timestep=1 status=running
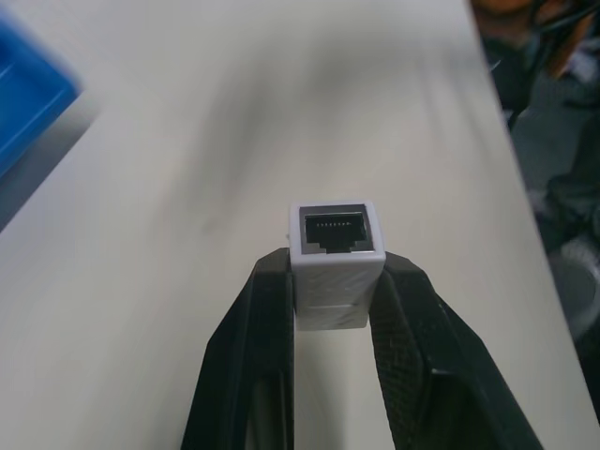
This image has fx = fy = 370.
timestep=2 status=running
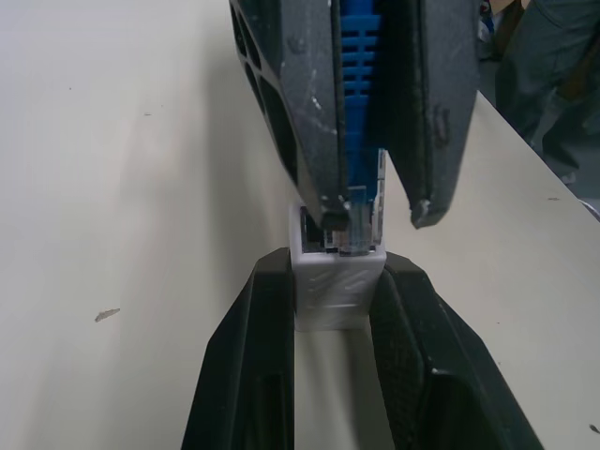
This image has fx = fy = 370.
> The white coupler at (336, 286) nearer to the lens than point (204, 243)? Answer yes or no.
yes
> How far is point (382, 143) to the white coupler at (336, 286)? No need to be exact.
It comes to 3 centimeters.
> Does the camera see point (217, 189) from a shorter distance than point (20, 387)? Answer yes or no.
no
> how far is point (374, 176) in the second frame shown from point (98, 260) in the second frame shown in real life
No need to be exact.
Just about 10 centimeters.
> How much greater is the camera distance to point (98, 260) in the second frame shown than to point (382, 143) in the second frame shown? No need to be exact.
Point (98, 260) in the second frame shown is 5 centimeters farther back.
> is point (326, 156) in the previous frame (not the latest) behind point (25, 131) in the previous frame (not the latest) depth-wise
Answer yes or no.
yes
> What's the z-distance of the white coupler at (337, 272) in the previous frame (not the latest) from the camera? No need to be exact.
The camera is 8 centimeters from the white coupler at (337, 272) in the previous frame (not the latest).
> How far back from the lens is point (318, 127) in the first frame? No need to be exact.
The camera is 21 centimeters from point (318, 127) in the first frame.
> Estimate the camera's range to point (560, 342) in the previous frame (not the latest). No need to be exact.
I'd estimate 15 centimeters.
